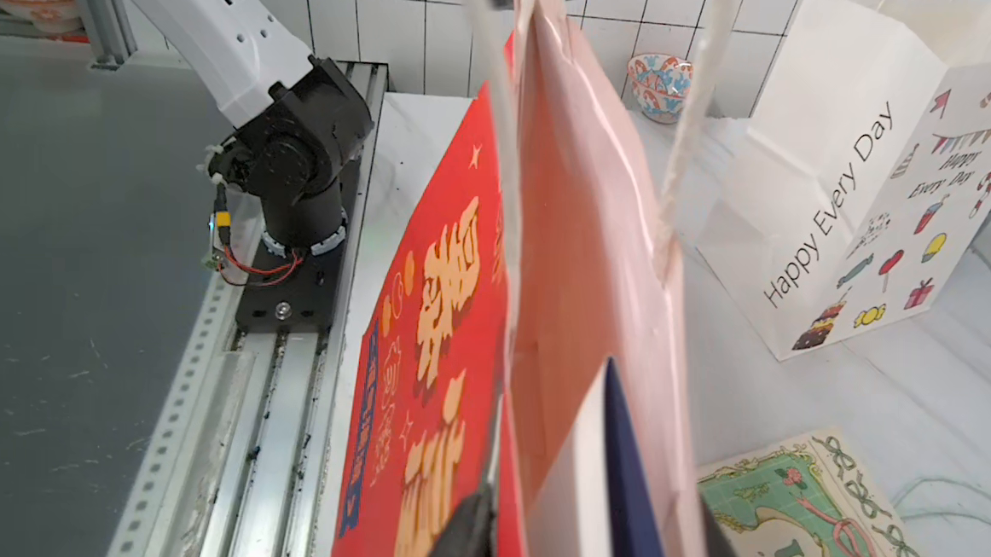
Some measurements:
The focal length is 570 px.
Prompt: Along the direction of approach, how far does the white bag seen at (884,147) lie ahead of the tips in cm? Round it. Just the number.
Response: 31

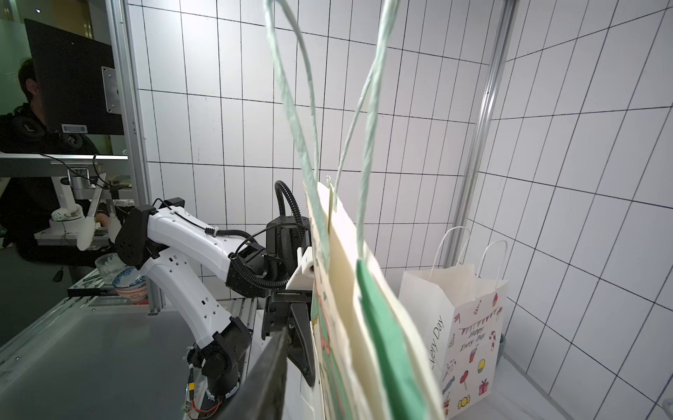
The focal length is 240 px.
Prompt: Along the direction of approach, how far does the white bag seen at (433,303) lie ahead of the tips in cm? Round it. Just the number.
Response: 27

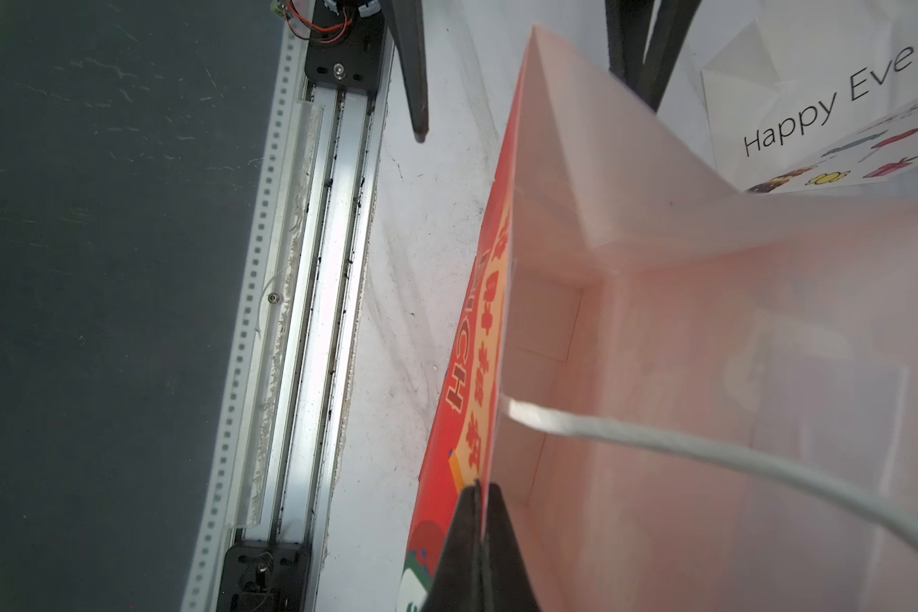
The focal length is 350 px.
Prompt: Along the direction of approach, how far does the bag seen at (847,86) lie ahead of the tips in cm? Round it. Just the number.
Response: 24

